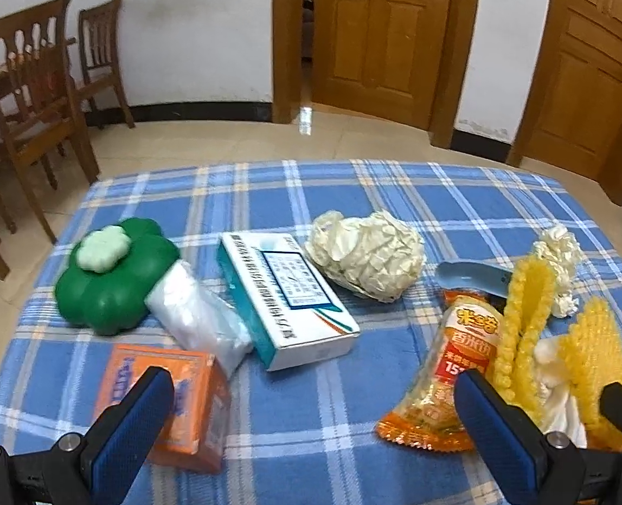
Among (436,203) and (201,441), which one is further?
(436,203)

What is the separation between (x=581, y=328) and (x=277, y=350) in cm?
14.9

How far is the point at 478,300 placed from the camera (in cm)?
17.8

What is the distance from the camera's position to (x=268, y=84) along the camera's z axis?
1.633 meters

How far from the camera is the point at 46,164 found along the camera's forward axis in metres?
1.257

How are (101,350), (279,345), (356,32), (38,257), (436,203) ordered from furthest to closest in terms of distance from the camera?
(356,32)
(38,257)
(436,203)
(101,350)
(279,345)

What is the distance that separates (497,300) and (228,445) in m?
0.172

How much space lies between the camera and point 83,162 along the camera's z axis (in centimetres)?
119.9

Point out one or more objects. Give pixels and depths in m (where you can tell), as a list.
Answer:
- white medicine box [290,298]: 0.168 m
- green flower-shaped container [114,282]: 0.174 m
- blue plaid tablecloth [320,436]: 0.141 m
- orange box [182,406]: 0.108 m
- clear plastic bag [201,317]

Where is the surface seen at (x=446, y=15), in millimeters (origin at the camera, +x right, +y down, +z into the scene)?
(680, -1235, 1294)

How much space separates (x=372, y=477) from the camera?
12.5cm

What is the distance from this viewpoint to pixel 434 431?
0.132 metres

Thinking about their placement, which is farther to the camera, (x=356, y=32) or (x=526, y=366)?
(x=356, y=32)

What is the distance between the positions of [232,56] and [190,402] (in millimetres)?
1851

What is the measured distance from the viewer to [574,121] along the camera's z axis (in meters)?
1.454

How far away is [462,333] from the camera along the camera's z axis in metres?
0.159

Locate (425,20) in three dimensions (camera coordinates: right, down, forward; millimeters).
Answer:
(592, -1238, 1379)

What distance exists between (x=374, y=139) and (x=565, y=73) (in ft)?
4.122
